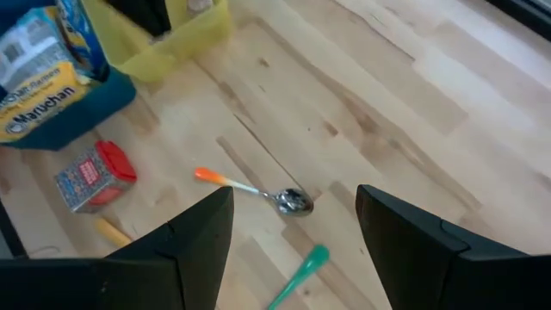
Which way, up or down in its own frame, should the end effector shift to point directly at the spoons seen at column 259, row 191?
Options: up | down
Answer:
down
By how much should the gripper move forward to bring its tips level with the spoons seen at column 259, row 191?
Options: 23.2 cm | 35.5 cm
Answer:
23.2 cm
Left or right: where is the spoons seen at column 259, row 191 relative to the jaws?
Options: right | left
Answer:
left
